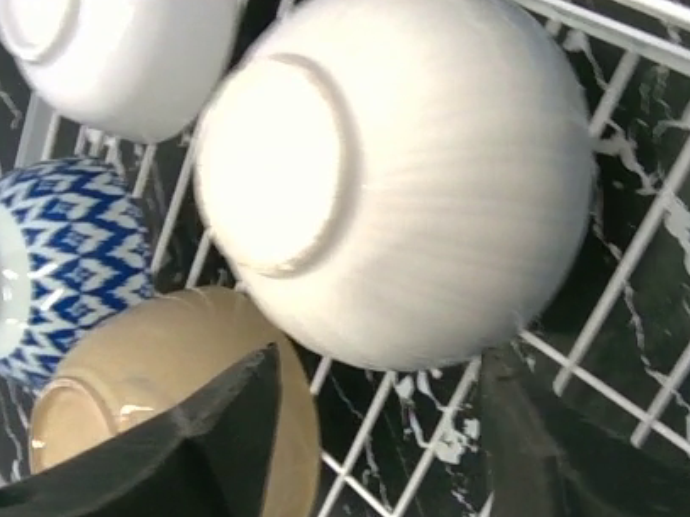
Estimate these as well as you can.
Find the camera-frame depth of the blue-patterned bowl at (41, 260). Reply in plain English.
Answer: Close to 30.2 centimetres.
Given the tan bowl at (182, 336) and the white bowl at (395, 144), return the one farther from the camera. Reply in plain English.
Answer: The tan bowl, I'd say.
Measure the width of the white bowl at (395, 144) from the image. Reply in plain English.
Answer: Somewhere near 10.5 centimetres.
